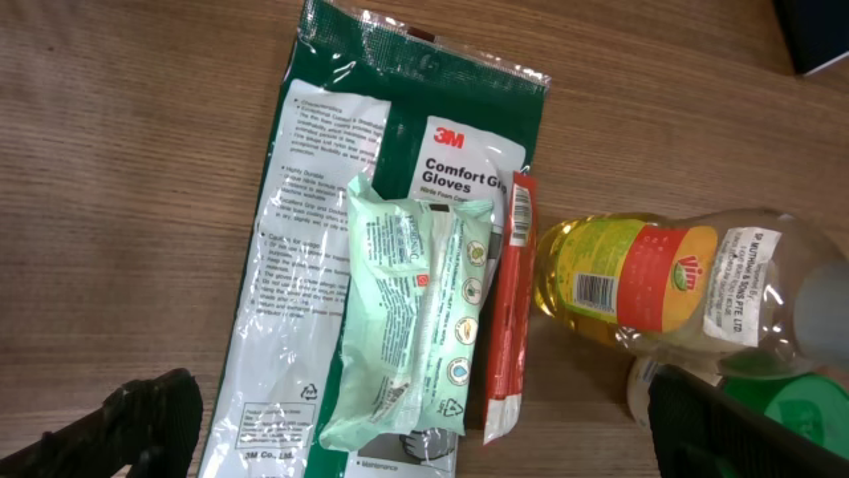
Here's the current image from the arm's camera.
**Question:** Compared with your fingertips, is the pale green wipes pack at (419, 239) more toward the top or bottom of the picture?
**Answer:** Top.

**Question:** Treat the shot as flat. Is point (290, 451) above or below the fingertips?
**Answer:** Below.

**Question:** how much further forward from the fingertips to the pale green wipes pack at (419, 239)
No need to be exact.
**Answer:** 10 cm.

